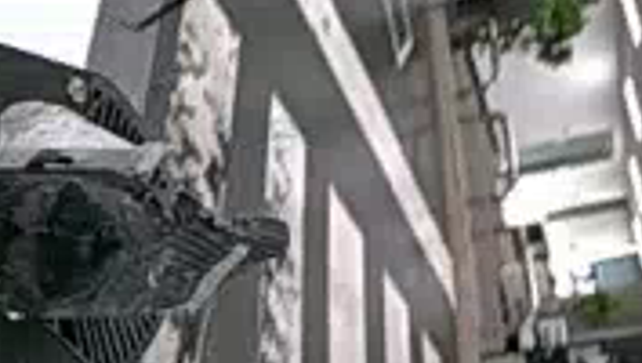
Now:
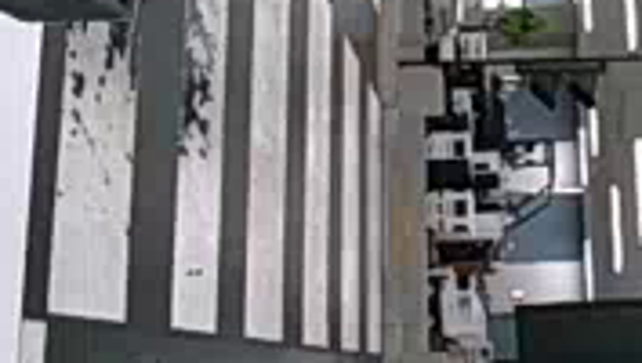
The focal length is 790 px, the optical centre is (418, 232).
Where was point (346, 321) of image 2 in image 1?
out of view
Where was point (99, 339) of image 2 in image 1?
out of view
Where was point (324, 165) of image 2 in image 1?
out of view
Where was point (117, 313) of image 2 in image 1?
out of view
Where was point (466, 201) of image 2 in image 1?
out of view
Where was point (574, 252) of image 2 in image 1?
out of view
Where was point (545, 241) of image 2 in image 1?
out of view
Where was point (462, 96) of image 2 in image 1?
out of view
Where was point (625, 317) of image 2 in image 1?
out of view
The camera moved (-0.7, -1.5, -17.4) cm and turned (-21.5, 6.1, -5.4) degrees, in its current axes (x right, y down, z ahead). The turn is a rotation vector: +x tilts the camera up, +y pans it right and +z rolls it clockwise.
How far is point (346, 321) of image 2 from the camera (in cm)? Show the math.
Same point in image 1: out of view, so can't triangulate
Estimated depth ≈ 552.3 cm
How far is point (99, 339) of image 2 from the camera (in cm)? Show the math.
Same point in image 1: out of view, so can't triangulate
Estimated depth ≈ 223.3 cm
